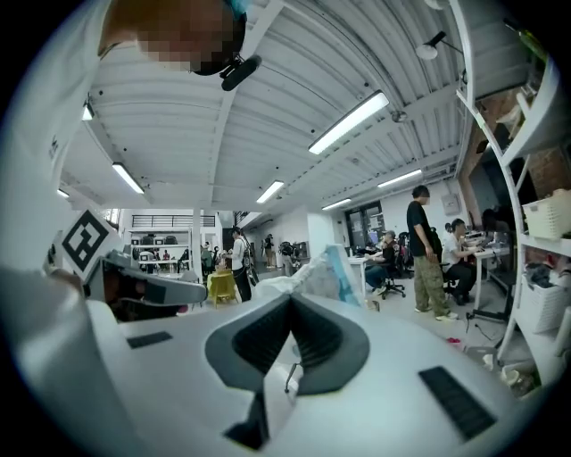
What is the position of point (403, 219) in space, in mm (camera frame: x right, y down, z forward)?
(3802, -279, 3740)

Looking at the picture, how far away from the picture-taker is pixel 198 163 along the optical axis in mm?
2216

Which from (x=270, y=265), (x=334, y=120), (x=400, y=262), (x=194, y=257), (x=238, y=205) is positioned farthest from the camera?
(x=270, y=265)

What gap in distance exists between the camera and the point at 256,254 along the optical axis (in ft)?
17.895

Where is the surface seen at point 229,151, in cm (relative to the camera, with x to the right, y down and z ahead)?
(-109.6, -137.0, 210.9)

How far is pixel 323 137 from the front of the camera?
1565 millimetres

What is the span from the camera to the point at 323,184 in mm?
3869

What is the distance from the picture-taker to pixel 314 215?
473.7 cm

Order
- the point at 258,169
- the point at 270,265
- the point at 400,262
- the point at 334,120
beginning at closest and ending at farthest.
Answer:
the point at 334,120
the point at 400,262
the point at 258,169
the point at 270,265

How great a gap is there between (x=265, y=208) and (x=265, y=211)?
9.9 centimetres

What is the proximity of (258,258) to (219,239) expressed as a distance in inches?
67.65

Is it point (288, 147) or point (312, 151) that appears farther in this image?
point (288, 147)

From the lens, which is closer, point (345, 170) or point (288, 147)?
point (288, 147)

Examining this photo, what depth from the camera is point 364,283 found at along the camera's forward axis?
2241mm

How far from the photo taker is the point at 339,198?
4.757 m

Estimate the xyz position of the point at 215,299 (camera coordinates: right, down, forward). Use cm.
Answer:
(-162.2, 155.6, 247.6)

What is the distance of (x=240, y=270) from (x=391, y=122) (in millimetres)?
3733

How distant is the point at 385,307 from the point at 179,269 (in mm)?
5608

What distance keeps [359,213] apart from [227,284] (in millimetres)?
4882

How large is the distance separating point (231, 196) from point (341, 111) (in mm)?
3599

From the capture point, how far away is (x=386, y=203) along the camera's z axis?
13.618 feet

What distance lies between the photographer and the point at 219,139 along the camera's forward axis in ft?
5.172

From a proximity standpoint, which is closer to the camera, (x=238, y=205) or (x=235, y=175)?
(x=235, y=175)
